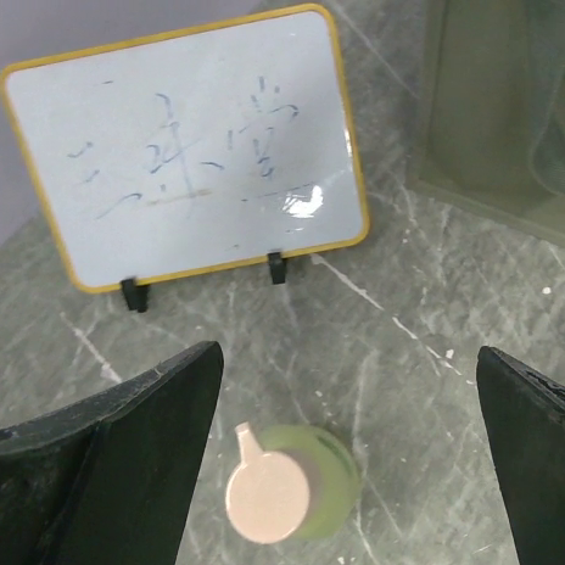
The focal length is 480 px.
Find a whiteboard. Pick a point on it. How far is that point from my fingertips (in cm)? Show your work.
Where the fingertips would meet: at (355, 355), depth ≈ 14.9 cm
Whiteboard: at (191, 151), depth ≈ 43.4 cm
Ahead = object depth − fingertip depth = 43.4 − 14.9 = 28.5 cm
Right of the fingertips ≈ -14.7 cm
Down from the fingertips ≈ -15.0 cm
Straight-line distance = √(ahead² + right² + down²) = √(28.5² + (-14.7)² + (-15.0)²) = 35.4 cm
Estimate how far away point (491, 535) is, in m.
0.41
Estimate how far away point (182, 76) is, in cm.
41.4
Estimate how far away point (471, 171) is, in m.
0.44
